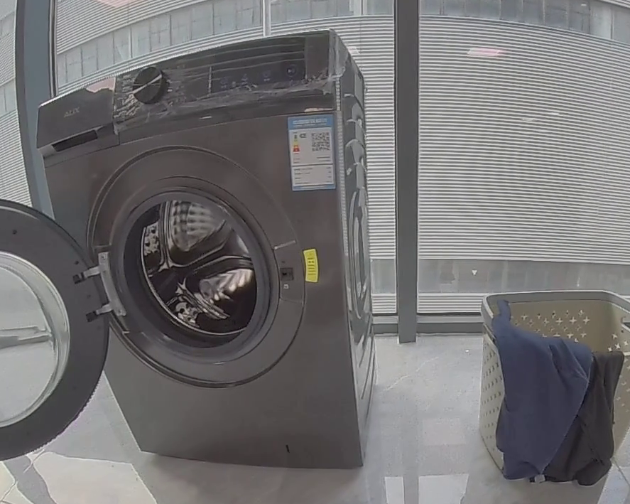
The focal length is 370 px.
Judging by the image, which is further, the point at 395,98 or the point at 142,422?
the point at 395,98

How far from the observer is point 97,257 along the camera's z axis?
722 mm

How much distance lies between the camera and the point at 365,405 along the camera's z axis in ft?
2.595

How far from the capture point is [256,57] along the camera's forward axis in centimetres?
55.0

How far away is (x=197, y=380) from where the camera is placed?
739mm

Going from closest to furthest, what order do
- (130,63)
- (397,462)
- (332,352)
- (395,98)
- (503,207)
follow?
(332,352) < (397,462) < (395,98) < (503,207) < (130,63)

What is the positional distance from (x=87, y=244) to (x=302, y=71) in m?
0.514

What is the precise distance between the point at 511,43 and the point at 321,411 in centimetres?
130.8

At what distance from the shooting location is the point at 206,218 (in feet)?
3.153

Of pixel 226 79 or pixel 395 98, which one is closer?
pixel 226 79

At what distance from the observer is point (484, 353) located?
0.721 metres

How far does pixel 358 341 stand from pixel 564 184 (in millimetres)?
1046

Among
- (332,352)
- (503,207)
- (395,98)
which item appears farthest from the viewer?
(503,207)

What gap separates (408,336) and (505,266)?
1.560 ft

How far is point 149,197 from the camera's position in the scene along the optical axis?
0.657 metres

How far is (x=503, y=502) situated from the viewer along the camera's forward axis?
0.557 m

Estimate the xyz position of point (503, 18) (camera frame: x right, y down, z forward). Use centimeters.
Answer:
(58.2, -84.4, 110.4)

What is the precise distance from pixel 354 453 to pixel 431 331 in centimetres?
73.6

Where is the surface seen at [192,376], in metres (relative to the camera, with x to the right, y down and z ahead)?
(-0.261, 0.244, 0.740)

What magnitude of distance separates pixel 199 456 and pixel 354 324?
526 millimetres

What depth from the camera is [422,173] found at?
1.298 metres

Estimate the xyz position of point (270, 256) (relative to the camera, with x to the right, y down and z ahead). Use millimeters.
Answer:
(-73, 7, 636)
